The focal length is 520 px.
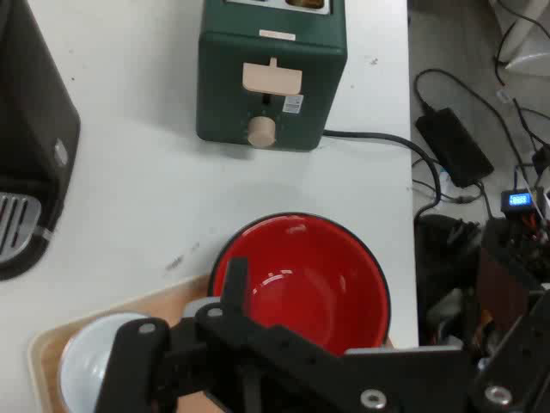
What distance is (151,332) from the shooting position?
0.13m

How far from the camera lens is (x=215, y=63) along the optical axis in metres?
0.45

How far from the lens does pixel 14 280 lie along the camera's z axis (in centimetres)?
47.0

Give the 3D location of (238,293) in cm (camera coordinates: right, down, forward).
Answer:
(-1.0, 2.5, 14.7)

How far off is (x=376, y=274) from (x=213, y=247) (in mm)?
161

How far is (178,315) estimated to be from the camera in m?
0.48

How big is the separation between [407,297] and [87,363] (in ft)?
0.99

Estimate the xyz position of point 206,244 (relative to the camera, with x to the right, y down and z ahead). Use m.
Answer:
(-0.068, 0.039, 0.513)

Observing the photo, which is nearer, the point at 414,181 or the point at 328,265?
the point at 328,265

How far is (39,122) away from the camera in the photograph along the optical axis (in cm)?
43.4

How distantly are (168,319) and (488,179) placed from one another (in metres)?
1.03

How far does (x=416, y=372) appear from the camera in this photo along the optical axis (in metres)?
0.11

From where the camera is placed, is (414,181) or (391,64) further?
(414,181)

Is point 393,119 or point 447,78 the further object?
point 447,78

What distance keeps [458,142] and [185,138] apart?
2.943ft

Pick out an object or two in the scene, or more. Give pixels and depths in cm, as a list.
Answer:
- bowl (301, 279): 50.5 cm

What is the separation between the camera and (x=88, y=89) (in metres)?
0.57

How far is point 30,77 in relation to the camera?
1.346 feet
